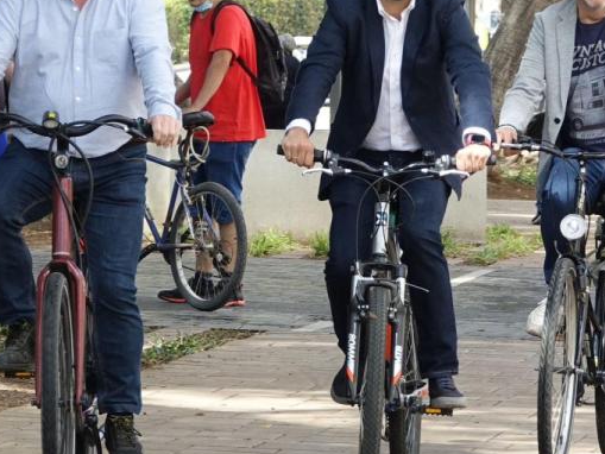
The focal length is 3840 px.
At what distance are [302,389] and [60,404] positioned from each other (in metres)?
5.64

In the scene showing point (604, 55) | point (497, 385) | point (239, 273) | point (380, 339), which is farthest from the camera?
point (239, 273)

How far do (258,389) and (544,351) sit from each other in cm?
441

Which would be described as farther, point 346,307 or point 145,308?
point 145,308

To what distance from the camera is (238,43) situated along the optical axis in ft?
70.8

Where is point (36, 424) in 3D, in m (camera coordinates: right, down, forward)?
(-0.99, 0.74, 14.33)

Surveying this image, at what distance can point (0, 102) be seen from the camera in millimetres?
19501

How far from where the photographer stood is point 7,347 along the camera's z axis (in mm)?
14003

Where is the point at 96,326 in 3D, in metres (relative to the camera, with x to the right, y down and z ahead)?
(-0.62, 0.30, 11.65)

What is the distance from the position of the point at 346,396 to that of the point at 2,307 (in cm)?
272

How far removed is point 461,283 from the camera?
24.8 m

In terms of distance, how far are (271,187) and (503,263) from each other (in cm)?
242

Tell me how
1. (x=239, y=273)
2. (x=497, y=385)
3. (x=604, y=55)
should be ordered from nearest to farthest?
(x=604, y=55), (x=497, y=385), (x=239, y=273)

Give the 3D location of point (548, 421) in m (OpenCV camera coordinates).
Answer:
(0.77, 0.60, 11.94)

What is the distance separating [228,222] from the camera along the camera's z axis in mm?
21089

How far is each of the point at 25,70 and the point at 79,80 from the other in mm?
222

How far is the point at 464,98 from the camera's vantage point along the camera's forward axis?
12020 mm

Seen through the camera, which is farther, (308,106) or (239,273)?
(239,273)

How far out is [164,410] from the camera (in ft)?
49.3

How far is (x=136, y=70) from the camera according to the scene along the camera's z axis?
39.3 ft

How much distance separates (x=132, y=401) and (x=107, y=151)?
772 millimetres

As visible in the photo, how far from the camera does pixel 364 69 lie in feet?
40.4

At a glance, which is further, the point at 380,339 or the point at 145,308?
the point at 145,308
